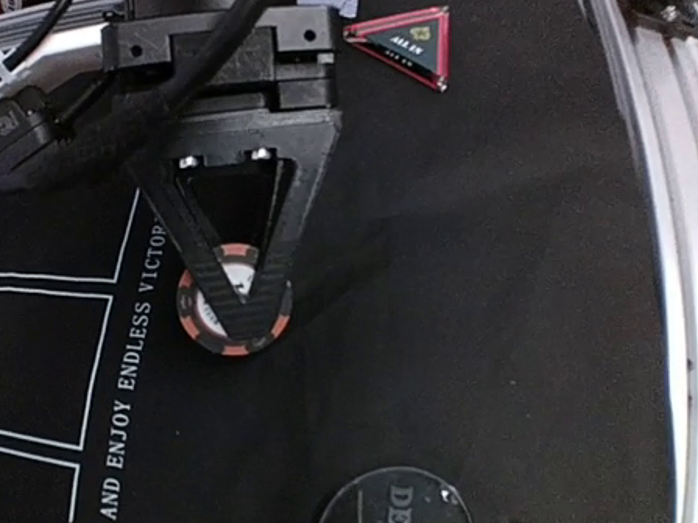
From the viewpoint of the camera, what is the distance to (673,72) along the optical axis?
29.5cm

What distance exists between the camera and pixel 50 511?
0.178 metres

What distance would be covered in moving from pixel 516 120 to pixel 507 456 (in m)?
0.170

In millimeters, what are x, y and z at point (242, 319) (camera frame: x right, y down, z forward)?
(-36, 20, 175)

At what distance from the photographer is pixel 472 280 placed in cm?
22.8

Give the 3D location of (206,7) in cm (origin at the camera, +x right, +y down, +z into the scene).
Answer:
(-4.0, -7.6, 14.0)

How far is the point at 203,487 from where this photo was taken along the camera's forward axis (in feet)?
0.613

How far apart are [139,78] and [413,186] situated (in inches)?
5.74

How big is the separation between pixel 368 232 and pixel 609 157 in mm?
141

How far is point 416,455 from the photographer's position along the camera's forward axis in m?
0.195

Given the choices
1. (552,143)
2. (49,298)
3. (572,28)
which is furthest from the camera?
(572,28)

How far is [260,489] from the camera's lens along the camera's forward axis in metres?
0.188

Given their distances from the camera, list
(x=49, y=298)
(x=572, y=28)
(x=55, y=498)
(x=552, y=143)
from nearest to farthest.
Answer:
(x=55, y=498) < (x=49, y=298) < (x=552, y=143) < (x=572, y=28)

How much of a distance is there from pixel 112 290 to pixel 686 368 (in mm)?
266

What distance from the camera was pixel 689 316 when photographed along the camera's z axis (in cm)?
22.2

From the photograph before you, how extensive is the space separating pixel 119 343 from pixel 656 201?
0.273m

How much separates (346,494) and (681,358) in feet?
0.536

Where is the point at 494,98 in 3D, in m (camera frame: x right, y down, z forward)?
(0.081, -0.088, 0.275)

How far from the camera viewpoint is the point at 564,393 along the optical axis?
206mm

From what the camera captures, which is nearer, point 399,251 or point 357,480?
point 357,480

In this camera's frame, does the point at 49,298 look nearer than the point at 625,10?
Yes

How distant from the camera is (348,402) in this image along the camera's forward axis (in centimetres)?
20.4

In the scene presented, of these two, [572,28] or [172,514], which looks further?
[572,28]
